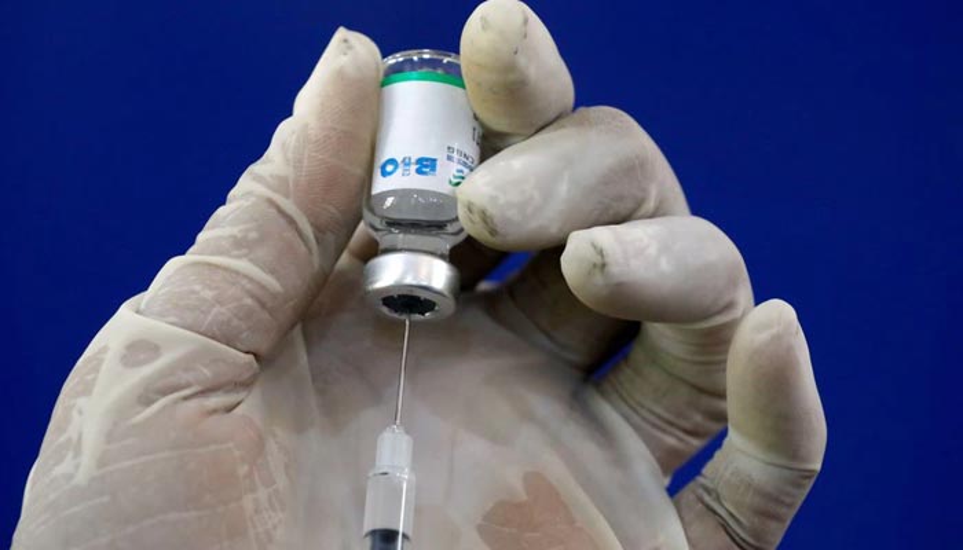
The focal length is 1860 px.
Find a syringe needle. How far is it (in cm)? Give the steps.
Position in the image: (402, 373)
Edges: (396, 425), (407, 318)
Span in the image = sqrt((407 - 396)**2 + (425 - 318)**2) = 108 px
Real span ~ 1.5 cm
Depth = focal length * real span / span in the image = 1860 * 1.5 / 108 = 25.8 cm
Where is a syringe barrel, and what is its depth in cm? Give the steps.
Position in the image: (390, 494)
Edges: (385, 549), (395, 426)
Span in the image = sqrt((395 - 385)**2 + (549 - 426)**2) = 123 px
Real span ~ 1.6 cm
Depth = focal length * real span / span in the image = 1860 * 1.6 / 123 = 24.2 cm
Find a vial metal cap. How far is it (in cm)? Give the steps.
Position in the image: (412, 285)
Edges: (365, 278), (457, 293)
Span in the image = sqrt((457 - 365)**2 + (293 - 278)**2) = 93 px
Real span ~ 1.3 cm
Depth = focal length * real span / span in the image = 1860 * 1.3 / 93 = 26.0 cm
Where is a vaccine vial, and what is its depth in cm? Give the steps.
Position in the image: (418, 184)
Edges: (410, 316), (429, 50)
Span in the image = sqrt((429 - 410)**2 + (316 - 50)**2) = 267 px
Real span ~ 3.7 cm
Depth = focal length * real span / span in the image = 1860 * 3.7 / 267 = 25.8 cm
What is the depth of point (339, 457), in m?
0.25
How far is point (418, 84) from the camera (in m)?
0.26
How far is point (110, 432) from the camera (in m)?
0.23
